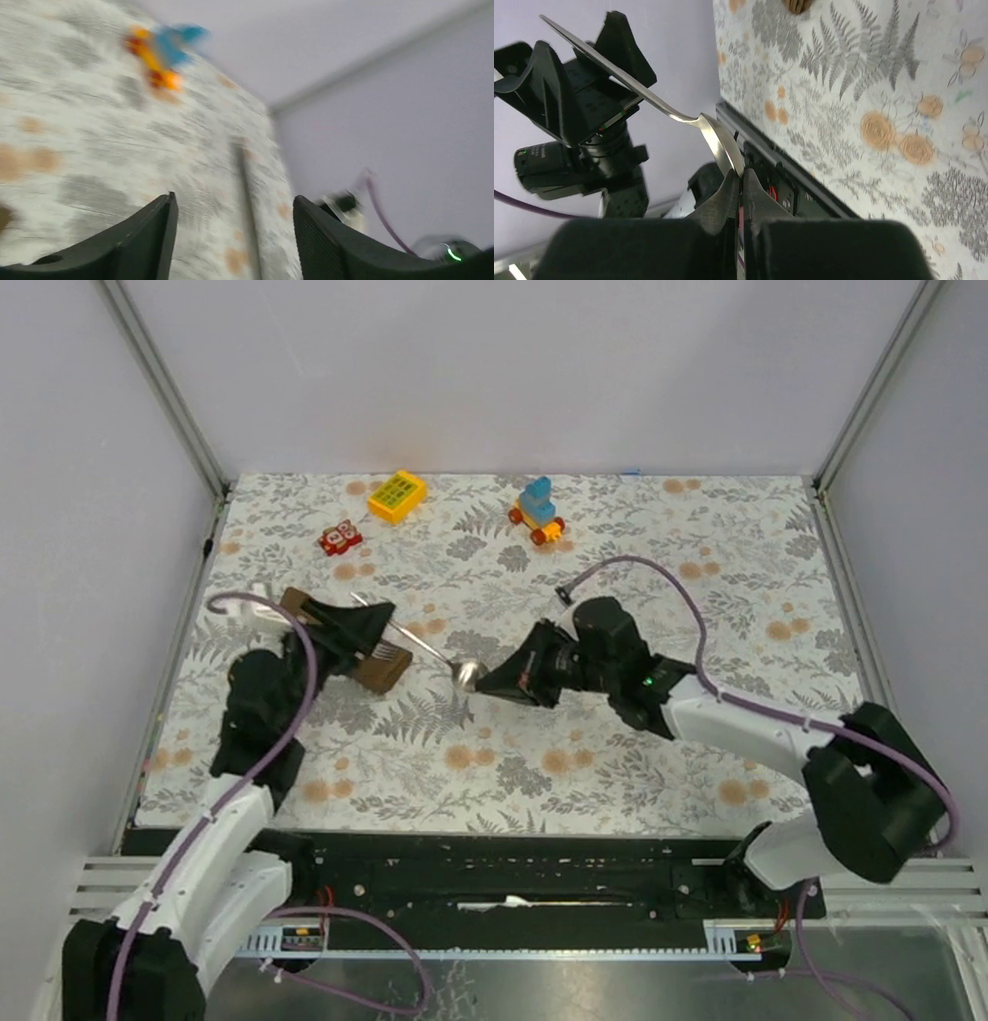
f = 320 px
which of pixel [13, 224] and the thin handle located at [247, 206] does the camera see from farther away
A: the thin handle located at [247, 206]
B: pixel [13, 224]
A
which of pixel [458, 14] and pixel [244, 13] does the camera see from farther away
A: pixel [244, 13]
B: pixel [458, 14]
B
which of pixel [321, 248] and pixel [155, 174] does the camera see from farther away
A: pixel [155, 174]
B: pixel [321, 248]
A
